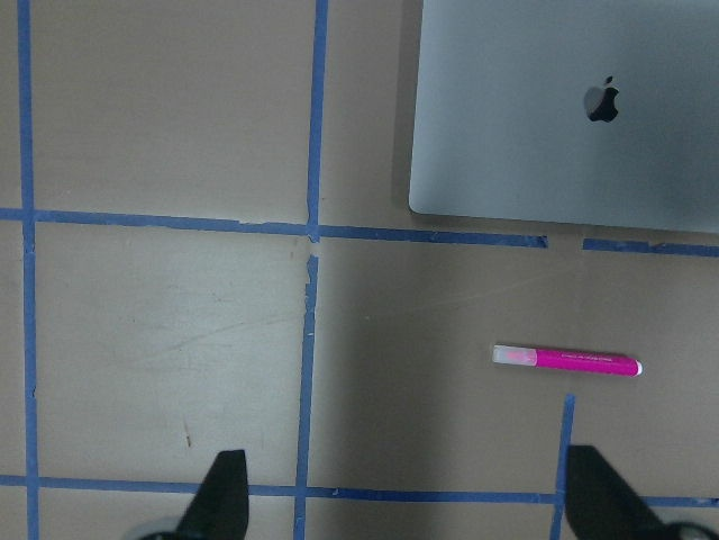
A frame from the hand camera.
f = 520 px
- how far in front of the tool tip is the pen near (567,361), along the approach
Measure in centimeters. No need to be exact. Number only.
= 30
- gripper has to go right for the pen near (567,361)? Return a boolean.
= true
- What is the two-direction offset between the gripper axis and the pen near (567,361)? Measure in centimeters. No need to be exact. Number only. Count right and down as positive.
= [17, 6]
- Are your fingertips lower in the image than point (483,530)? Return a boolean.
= false
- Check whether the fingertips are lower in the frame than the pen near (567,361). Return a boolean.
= true
